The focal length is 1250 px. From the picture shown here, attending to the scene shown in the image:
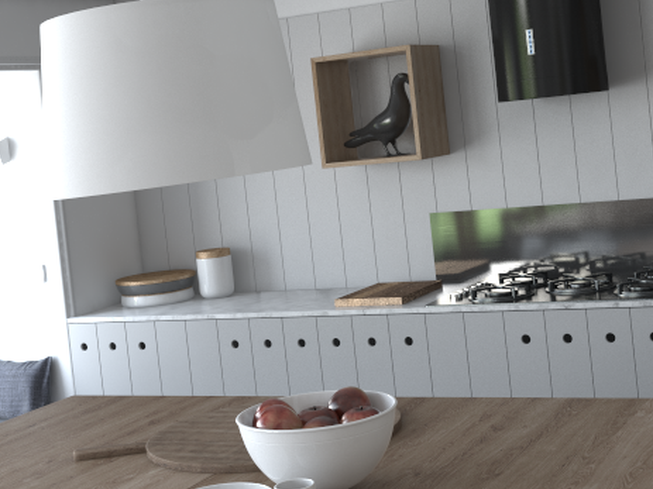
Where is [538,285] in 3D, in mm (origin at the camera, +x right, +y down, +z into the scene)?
(812, 155, 4788)

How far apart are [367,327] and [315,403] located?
2.15 m

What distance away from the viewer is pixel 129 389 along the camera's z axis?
5320mm

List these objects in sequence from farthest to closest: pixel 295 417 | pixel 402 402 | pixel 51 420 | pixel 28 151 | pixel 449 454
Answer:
pixel 28 151
pixel 51 420
pixel 402 402
pixel 449 454
pixel 295 417

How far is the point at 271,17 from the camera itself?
2034mm

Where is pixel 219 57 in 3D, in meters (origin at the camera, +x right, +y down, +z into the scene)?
(-0.17, -0.29, 1.93)

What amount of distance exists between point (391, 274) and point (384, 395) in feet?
9.18

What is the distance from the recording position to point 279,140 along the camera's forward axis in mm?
1988

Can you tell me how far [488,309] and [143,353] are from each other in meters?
1.56

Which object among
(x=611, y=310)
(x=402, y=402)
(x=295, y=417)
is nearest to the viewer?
(x=295, y=417)

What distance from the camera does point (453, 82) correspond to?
16.6 feet

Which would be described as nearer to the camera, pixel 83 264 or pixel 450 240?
pixel 450 240

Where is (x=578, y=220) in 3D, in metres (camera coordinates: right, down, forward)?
(0.99, -0.10, 4.89)

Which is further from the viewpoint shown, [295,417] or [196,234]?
[196,234]

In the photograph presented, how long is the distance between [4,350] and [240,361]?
1237 mm

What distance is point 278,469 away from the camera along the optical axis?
92.8 inches

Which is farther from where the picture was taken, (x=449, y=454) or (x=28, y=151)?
(x=28, y=151)

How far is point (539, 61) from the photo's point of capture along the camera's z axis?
4.45 m

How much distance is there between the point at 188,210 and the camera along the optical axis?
575cm

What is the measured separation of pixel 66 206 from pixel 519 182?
1.96 meters

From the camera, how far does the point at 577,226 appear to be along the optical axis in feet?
16.1

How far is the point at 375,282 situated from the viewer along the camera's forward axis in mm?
5345

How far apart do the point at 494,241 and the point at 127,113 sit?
332 centimetres
